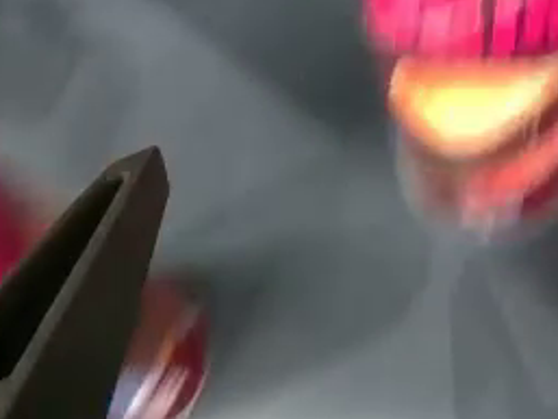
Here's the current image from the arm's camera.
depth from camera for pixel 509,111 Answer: 166 millimeters
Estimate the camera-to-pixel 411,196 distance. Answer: 261 millimeters
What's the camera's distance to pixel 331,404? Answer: 237 millimeters
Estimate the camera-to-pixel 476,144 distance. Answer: 181 millimeters
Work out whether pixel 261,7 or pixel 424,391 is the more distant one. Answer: pixel 261,7
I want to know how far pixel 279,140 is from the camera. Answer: 287 millimeters
